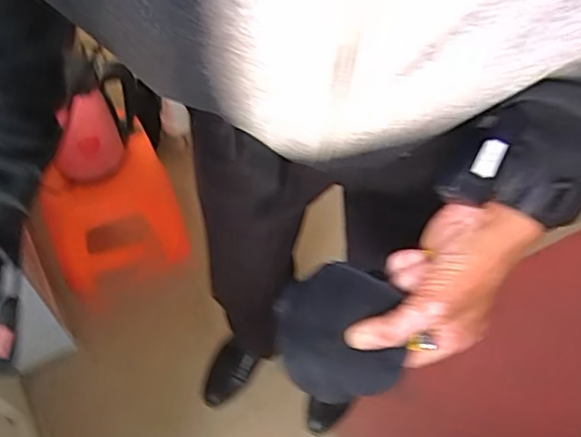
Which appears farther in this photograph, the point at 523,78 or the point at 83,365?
the point at 83,365

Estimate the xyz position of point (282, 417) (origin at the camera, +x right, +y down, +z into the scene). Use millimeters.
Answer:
(-20, 453, 1290)

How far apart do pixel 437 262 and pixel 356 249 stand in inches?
17.50

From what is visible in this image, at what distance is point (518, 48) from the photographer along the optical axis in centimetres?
30.4

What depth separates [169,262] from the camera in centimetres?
154.7

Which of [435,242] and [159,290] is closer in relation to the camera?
[435,242]

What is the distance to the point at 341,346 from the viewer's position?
1.547ft

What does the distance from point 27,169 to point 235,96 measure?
187mm

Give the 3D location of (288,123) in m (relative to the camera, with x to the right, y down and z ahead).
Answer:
(-0.003, -0.057, 0.363)

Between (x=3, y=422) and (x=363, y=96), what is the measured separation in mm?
1095

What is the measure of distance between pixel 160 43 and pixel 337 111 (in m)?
0.103

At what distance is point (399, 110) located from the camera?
34.0cm

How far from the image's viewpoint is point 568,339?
1.977 meters

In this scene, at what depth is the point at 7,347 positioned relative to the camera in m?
0.483

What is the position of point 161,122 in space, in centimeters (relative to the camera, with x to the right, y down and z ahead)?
(-35.9, -26.3, 159.1)

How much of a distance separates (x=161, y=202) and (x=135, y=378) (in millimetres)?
455

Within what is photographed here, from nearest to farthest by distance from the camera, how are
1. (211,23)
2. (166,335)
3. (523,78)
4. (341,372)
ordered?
(211,23) → (523,78) → (341,372) → (166,335)

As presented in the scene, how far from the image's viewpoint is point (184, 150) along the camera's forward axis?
5.341 feet

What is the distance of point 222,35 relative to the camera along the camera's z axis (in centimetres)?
29.1

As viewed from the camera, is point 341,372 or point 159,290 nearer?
point 341,372

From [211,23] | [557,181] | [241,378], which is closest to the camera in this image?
[211,23]

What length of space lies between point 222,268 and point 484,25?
0.740 m

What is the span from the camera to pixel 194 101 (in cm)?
36.9
